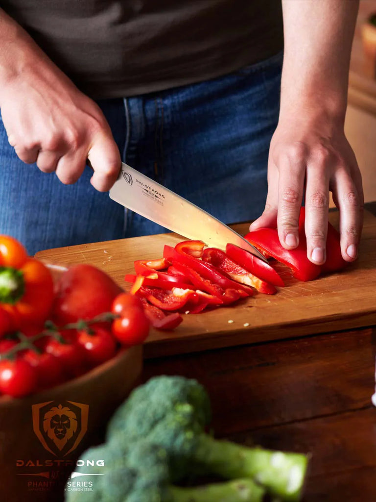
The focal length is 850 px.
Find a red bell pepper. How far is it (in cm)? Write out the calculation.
Position in the image: (299, 252)
Opposite edges: (245, 237), (346, 262)
Size in pixels = sqrt((346 - 245)**2 + (262 - 237)**2) = 104 px
Physical size ~ 11.5 cm
Depth = focal length * physical size / size in pixels = 850 * 11.5 / 104 = 94.0 cm
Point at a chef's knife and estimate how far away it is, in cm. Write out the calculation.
Position in the image: (173, 210)
Opposite edges: (116, 182), (265, 258)
Size in pixels = sqrt((265 - 116)**2 + (258 - 182)**2) = 167 px
Physical size ~ 19.0 cm
Depth = focal length * physical size / size in pixels = 850 * 19.0 / 167 = 96.7 cm
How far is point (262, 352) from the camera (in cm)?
79.9
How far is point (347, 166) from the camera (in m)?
0.96
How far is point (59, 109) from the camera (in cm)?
92.4
